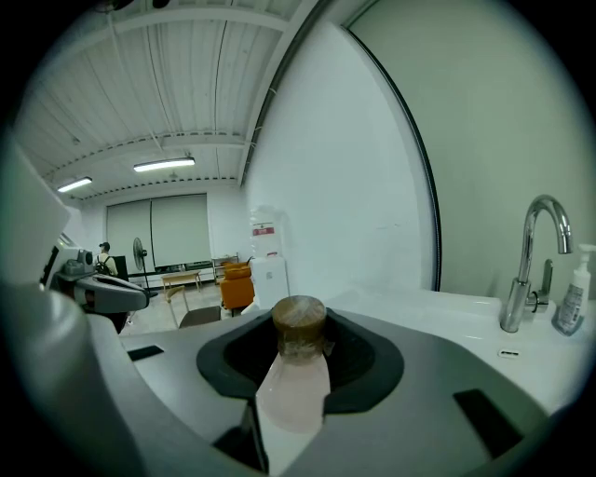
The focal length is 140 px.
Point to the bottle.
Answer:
(296, 373)

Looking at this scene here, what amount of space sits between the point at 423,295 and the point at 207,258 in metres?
4.293

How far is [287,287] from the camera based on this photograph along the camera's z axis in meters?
1.244

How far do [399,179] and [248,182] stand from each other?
331.5cm

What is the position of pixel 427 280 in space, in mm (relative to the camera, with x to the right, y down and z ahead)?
(405, 134, 348)

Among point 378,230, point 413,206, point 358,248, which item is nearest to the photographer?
point 413,206

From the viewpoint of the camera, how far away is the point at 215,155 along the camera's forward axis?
245.8cm

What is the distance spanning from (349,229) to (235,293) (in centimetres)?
174.6

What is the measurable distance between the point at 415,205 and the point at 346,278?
0.409 meters

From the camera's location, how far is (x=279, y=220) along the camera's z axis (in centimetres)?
130.8

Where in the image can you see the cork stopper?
(298, 322)

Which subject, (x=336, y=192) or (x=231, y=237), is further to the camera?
(x=231, y=237)

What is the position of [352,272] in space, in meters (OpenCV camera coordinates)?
(0.223, 0.144, 0.577)

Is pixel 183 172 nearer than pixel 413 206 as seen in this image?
No

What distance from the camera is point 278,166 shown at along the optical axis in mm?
1266

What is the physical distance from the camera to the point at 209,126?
1.661 meters

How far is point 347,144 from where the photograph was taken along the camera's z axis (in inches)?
20.60

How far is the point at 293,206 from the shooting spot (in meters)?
1.034

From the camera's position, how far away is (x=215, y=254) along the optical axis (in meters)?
3.509
